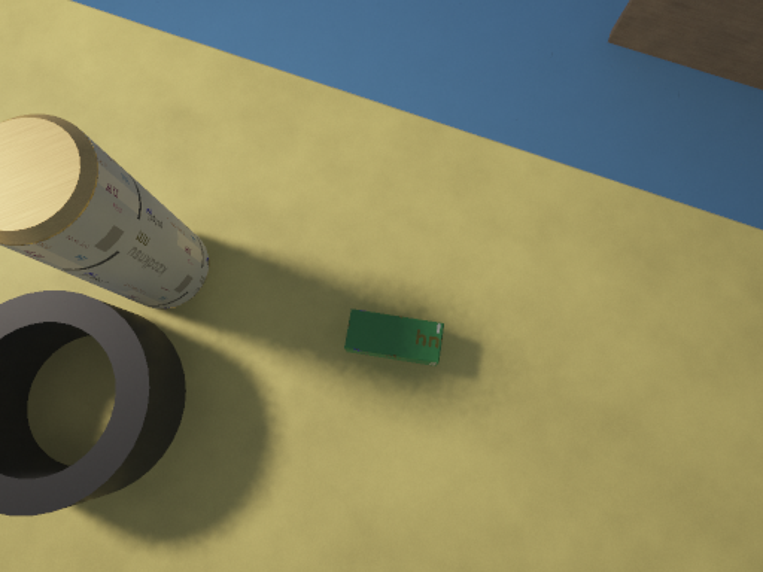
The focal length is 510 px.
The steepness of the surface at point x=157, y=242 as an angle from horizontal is 90°.
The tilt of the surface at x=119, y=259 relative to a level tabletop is 90°.
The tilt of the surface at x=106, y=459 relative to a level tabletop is 0°.
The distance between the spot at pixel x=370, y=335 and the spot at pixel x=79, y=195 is 16 centimetres.
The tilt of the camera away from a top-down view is 13°.
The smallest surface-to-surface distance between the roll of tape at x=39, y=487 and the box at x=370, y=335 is 10 centimetres.
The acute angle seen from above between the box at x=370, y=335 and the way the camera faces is 79°.
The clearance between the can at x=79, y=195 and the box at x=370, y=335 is 9 centimetres.
